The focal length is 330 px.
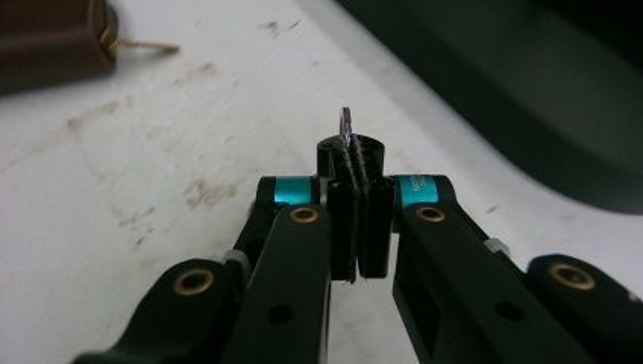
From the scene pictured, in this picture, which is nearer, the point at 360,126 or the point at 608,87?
the point at 360,126

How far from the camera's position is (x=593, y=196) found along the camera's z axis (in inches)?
5.88

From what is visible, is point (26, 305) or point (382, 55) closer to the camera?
point (26, 305)

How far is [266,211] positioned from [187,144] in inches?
3.30

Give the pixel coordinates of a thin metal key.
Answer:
(346, 120)

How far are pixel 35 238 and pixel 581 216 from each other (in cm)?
23.3

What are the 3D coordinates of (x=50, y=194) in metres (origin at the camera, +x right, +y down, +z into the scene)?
(-0.112, 0.006, 0.136)

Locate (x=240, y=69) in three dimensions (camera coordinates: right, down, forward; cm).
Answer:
(-4.4, -6.2, 18.0)

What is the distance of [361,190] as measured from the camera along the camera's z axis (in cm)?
9.0

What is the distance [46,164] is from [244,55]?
10.9 cm

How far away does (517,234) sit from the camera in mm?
145

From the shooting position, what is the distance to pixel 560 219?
15.0 cm

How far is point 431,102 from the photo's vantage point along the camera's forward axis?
179mm

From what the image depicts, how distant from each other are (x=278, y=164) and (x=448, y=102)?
98 mm

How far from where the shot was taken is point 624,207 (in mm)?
150

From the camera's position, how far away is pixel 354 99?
0.578 ft

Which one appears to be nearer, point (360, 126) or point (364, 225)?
point (364, 225)

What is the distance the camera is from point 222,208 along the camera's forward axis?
0.456ft
